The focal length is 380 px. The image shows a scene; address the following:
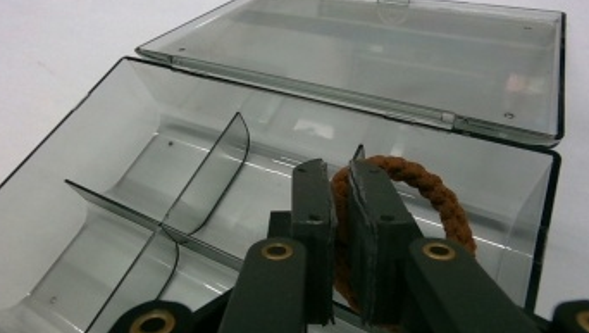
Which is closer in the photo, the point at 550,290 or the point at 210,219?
the point at 550,290

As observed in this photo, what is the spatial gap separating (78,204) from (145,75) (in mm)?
69

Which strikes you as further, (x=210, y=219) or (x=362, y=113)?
(x=210, y=219)

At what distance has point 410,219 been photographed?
0.245 feet

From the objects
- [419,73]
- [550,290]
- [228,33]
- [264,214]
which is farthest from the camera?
[228,33]

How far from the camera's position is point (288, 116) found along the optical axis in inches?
6.13

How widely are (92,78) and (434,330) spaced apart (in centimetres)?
26.7

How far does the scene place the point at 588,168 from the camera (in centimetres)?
14.6

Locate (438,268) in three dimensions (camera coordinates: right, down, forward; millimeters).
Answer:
(25, 18, 64)

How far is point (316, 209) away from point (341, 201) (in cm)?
1.7

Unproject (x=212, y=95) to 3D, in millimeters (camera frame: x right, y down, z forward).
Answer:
(-37, -32, 171)

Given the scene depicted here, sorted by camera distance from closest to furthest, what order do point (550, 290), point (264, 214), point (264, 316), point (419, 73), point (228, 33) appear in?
point (264, 316), point (550, 290), point (264, 214), point (419, 73), point (228, 33)

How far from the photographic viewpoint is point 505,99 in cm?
16.9

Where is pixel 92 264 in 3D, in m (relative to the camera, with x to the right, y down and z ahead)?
(-0.091, 0.044, 0.170)

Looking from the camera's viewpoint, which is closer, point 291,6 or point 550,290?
point 550,290

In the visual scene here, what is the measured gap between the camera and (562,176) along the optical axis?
14.7 cm

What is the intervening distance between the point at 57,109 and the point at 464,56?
24.7 cm

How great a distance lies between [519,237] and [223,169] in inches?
4.66

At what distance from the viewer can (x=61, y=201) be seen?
0.556 feet

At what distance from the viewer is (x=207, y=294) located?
0.15 m

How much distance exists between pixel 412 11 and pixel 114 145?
0.597 feet

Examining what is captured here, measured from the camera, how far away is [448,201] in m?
0.09

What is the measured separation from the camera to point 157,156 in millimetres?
199
